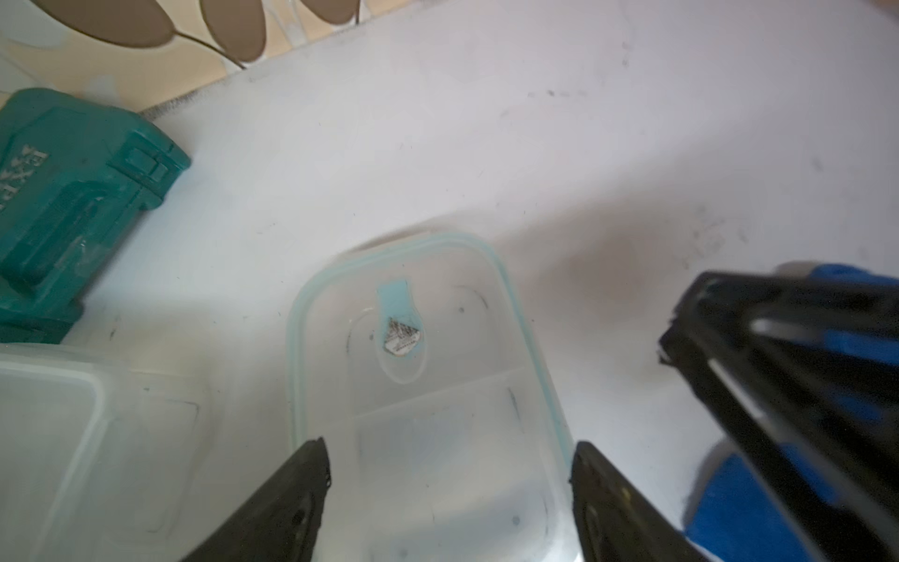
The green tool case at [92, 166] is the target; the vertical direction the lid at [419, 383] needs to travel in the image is up.
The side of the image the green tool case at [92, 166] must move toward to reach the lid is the right.
